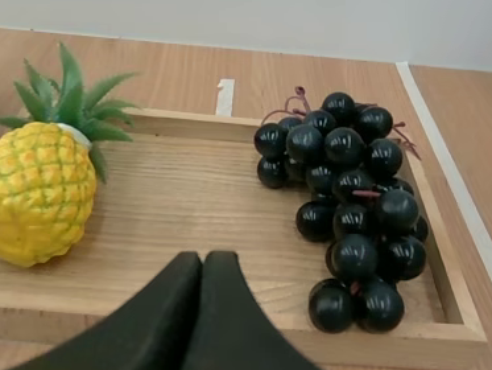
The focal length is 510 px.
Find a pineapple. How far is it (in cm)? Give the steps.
Position in the image: (25, 200)
Opposite edges: (4, 135), (95, 180)
Size in pixels = sqrt((95 - 4)**2 + (180 - 135)**2) = 102 px
True size ~ 4.7 cm
Depth = focal length * true size / size in pixels = 510 * 4.7 / 102 = 23.5 cm
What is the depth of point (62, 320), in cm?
22.1
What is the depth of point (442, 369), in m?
0.24
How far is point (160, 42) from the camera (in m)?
0.48
